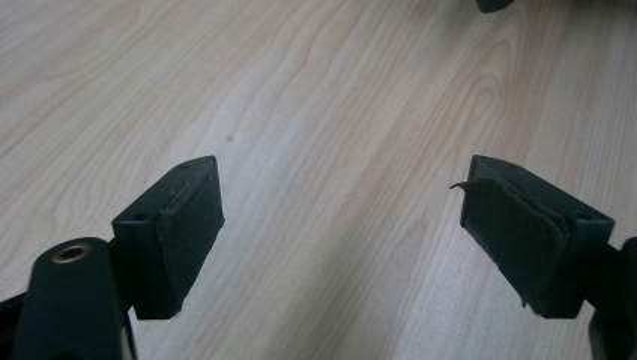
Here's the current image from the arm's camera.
What's the range from the camera to pixel <552, 137>? No need to be exact.
Pixel <552, 137> has a depth from the camera of 192 millimetres.
Pixel <558, 210> or pixel <451, 192>, which one's closer?
Comparing pixel <451, 192> and pixel <558, 210>, the smaller distance from the camera belongs to pixel <558, 210>.
Depth to pixel <290, 182>, please. No need to be exact.
The z-distance from the camera to pixel <290, 182> is 172 millimetres.
the depth at pixel <424, 104>? No need to be exact.
As far as I can tell, pixel <424, 104> is 199 millimetres from the camera.
